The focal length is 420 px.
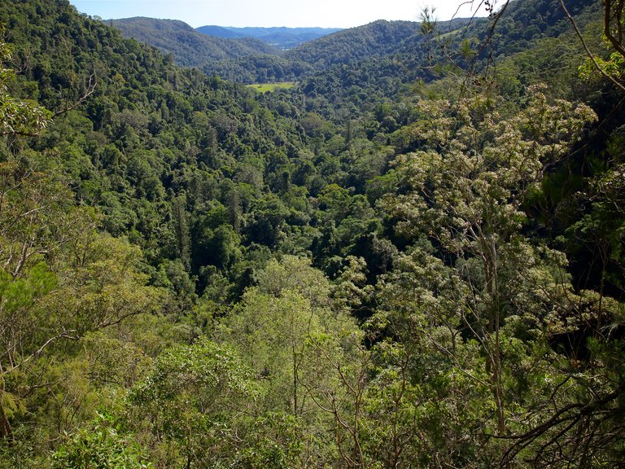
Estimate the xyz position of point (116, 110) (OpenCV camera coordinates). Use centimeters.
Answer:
(-2643, -1676, 5490)

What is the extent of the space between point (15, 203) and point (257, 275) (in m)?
26.3

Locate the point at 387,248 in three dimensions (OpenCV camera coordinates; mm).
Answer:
(5091, 978, 29799)

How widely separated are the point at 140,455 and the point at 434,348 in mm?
4842

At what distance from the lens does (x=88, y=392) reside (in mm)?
9827

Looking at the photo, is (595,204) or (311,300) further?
(311,300)

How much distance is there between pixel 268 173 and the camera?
64.6 meters

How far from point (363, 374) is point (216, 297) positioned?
3270cm

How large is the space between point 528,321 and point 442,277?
1802mm

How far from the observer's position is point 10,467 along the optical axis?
20.7ft

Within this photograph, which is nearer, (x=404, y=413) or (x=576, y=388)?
(x=576, y=388)

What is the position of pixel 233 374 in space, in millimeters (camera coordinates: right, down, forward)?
(-1312, 2327, 6930)

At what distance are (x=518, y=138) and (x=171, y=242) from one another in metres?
40.7

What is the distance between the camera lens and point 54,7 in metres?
60.9

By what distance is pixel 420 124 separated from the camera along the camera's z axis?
8713 mm

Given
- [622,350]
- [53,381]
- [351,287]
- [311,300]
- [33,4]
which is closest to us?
[622,350]

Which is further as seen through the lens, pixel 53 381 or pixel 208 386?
pixel 53 381

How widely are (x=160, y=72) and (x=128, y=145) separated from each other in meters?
27.2

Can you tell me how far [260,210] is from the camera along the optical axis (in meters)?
51.1

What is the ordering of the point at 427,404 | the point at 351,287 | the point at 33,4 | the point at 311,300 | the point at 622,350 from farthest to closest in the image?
the point at 33,4, the point at 311,300, the point at 351,287, the point at 427,404, the point at 622,350

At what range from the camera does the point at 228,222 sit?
156ft

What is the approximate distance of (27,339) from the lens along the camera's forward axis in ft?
35.2

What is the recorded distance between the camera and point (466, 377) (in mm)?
6111
